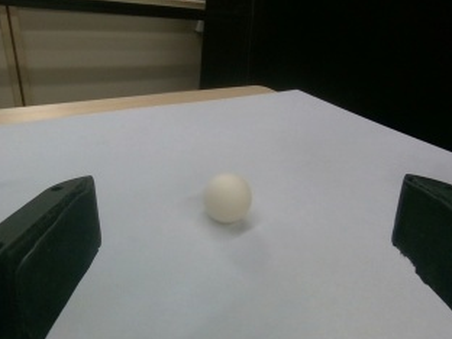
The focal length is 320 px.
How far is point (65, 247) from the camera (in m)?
0.070
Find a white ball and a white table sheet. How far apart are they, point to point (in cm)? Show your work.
White ball: pixel (228, 196), depth ≈ 24.3 cm
White table sheet: pixel (299, 275), depth ≈ 22.6 cm
Difference in the image plane ≈ 7.5 cm
Depth difference = 24.3 - 22.6 = 1.7 cm
Distance = √(difference in the image plane² + depth difference²) = √(7.5² + 1.7²) = 7.7 cm
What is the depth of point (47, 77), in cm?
138.6
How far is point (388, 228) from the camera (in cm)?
29.1
